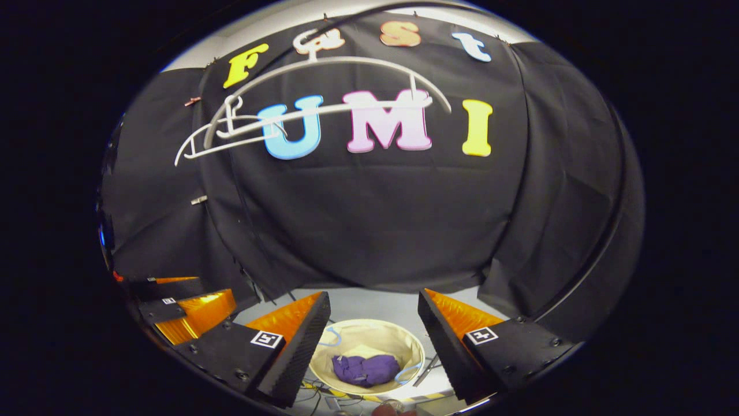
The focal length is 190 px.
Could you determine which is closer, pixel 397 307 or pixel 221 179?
pixel 221 179

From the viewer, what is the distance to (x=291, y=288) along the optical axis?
1.17 meters

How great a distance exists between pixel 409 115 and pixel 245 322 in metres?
1.75

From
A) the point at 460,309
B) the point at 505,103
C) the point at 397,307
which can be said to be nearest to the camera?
the point at 460,309

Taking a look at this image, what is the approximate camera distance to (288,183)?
0.78m

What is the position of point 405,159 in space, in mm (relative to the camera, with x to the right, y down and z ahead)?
(139, -243, 716)

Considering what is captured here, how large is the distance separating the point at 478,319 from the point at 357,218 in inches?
30.86

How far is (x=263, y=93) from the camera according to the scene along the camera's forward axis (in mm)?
530

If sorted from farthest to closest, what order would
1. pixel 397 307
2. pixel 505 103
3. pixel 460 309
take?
pixel 397 307 > pixel 505 103 > pixel 460 309

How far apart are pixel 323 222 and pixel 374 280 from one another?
527 millimetres

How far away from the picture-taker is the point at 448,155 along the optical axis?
0.72 metres

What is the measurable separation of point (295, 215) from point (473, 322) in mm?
893

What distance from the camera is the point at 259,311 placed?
1030 mm

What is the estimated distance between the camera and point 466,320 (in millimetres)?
82

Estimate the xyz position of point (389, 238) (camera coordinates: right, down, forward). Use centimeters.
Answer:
(9.4, 14.7, 91.1)

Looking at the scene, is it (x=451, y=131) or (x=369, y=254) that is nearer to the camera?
(x=451, y=131)

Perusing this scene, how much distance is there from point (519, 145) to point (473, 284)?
1.03m

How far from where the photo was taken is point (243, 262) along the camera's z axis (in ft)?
3.11

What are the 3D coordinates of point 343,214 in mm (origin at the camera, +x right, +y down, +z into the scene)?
(-123, 13, 850)

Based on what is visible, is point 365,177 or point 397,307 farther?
point 397,307

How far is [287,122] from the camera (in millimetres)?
615

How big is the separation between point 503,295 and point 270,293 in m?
1.62

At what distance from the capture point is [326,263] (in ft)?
3.38
